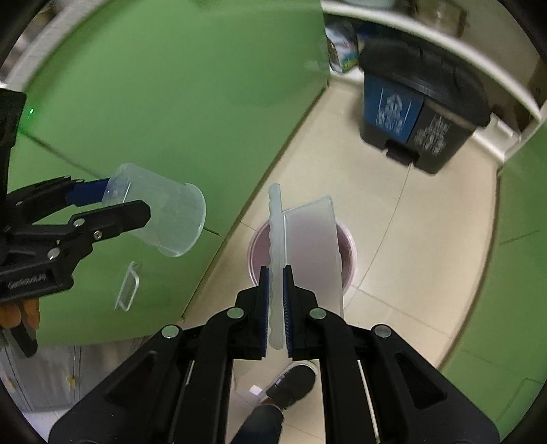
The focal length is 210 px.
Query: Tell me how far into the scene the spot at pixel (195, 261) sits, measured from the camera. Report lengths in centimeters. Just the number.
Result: 61
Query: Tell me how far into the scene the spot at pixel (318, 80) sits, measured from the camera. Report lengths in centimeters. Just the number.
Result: 70
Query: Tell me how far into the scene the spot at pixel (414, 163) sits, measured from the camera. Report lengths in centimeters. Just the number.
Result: 63
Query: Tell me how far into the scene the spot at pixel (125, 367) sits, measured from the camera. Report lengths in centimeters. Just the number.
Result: 4
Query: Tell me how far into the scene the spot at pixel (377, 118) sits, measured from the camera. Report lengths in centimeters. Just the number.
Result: 56
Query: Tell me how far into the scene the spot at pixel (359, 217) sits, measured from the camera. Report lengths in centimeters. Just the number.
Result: 67
